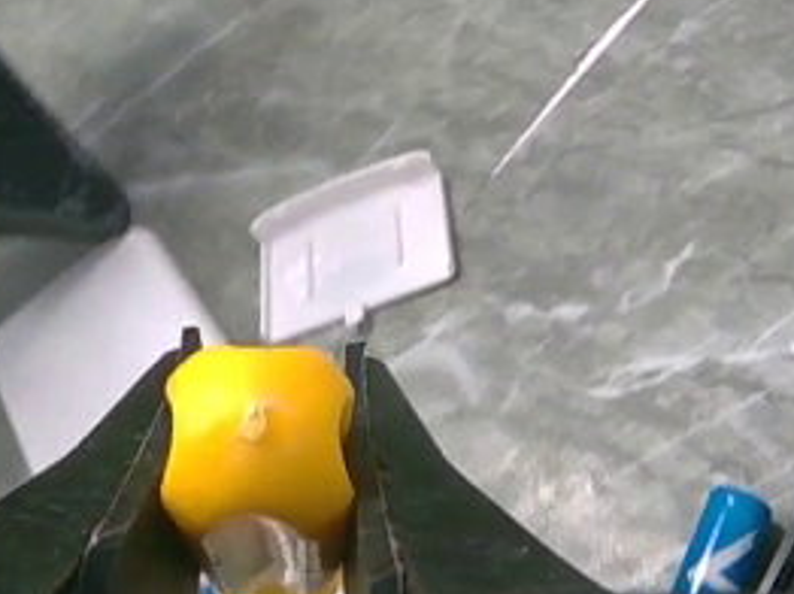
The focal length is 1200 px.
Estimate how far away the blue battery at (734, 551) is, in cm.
18.9
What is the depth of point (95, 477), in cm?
10.3
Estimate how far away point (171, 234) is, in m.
0.321
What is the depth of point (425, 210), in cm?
27.5
